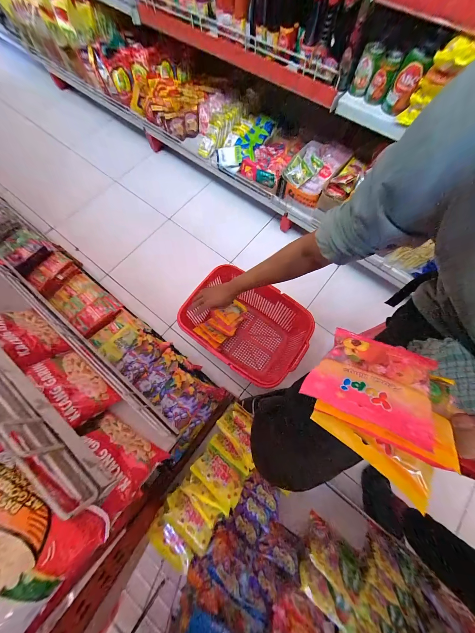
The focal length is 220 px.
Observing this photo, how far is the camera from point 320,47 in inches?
22.60

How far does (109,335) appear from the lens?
70.7 centimetres

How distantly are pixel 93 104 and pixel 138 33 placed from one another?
0.46 m

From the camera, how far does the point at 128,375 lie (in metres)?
0.65

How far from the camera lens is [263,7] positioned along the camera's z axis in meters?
0.59

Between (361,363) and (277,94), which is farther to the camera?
(277,94)

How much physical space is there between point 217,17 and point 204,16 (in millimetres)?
43

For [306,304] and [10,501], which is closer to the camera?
[10,501]

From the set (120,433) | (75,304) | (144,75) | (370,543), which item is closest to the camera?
(120,433)

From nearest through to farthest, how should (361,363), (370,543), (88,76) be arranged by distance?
1. (361,363)
2. (370,543)
3. (88,76)

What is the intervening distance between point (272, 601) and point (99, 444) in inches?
20.75

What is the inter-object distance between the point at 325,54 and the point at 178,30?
557 millimetres

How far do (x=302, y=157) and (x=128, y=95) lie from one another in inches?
32.49

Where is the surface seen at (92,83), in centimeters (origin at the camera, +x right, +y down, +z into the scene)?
(-70.8, -113.7, 105.5)

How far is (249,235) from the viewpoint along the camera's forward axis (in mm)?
1271

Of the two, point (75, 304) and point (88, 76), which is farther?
point (88, 76)

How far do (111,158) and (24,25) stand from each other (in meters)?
0.56

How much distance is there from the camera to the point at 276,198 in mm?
898

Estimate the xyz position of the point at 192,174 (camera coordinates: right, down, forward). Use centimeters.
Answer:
(-24.1, -76.4, 116.0)

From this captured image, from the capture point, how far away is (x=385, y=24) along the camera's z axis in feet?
1.64

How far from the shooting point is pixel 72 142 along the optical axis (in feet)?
3.86

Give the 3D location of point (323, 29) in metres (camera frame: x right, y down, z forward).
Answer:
(0.221, -0.732, 0.551)

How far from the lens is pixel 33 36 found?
3.238 feet
